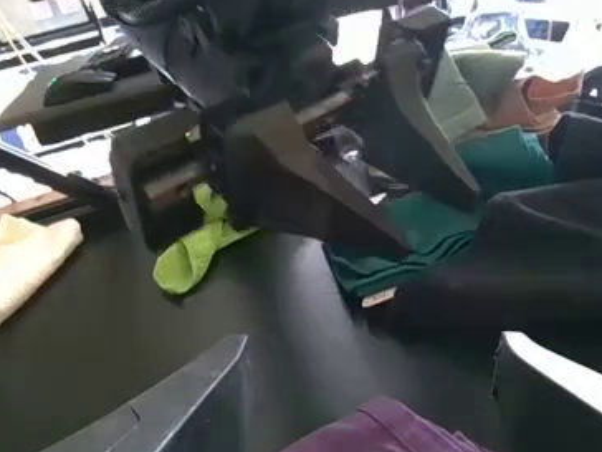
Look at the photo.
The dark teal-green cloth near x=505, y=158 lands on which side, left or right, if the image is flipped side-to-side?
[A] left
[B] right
A
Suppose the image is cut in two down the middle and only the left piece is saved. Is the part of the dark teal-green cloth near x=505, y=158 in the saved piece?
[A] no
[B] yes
A
